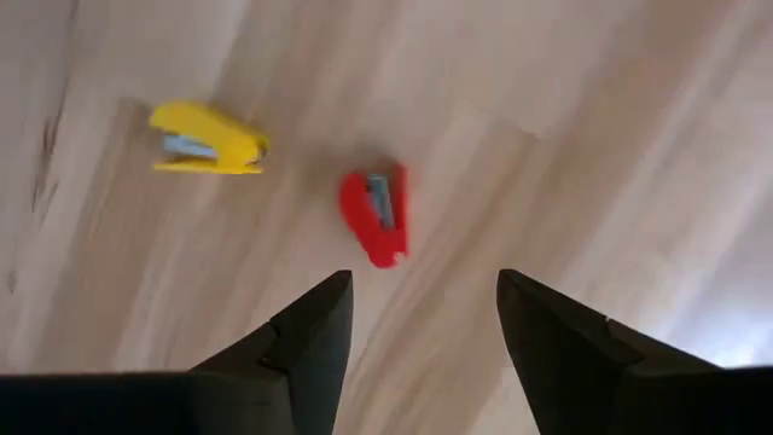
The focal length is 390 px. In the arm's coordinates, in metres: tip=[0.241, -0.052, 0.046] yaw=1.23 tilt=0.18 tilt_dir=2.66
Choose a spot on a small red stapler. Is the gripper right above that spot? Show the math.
Small red stapler: pixel (377, 218)
Where the gripper would land: (414, 243)
Offset right in the picture ≈ -0.015 m
Offset up in the picture ≈ 0.012 m
Picture right, in the arm's axes = (cos(yaw), sin(yaw)) = (cos(1.23), sin(1.23)) = (0.334, 0.942)
Picture up, in the arm's axes = (-sin(yaw), cos(yaw)) = (-0.942, 0.334)
Move = offset right × picture right + offset up × picture up = -0.015 × (0.334, 0.942) + 0.012 × (-0.942, 0.334) = (-0.016, -0.010) m
Target = tip + move = (0.241, -0.052) + (-0.016, -0.010) = (0.225, -0.062) m
Length of the move = √((-0.016)² + (-0.010)²) = 0.019 m
Lined up (within 0.02 m)? 0.019 < 0.02, so yes
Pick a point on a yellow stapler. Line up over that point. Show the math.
Yellow stapler: pixel (208, 138)
Where the gripper would land: (414, 243)
Offset right in the picture ≈ -0.074 m
Offset up in the picture ≈ 0.041 m
Picture right, in the arm's axes = (cos(yaw), sin(yaw)) = (cos(1.23), sin(1.23)) = (0.334, 0.942)
Picture up, in the arm's axes = (-sin(yaw), cos(yaw)) = (-0.942, 0.334)
Move = offset right × picture right + offset up × picture up = -0.074 × (0.334, 0.942) + 0.041 × (-0.942, 0.334) = (-0.063, -0.056) m
Target = tip + move = (0.241, -0.052) + (-0.063, -0.056) = (0.178, -0.108) m
Length of the move = √((-0.063)² + (-0.056)²) = 0.084 m
Lined up before moving (within 0.02 m)? 0.084 ≥ 0.02, so no
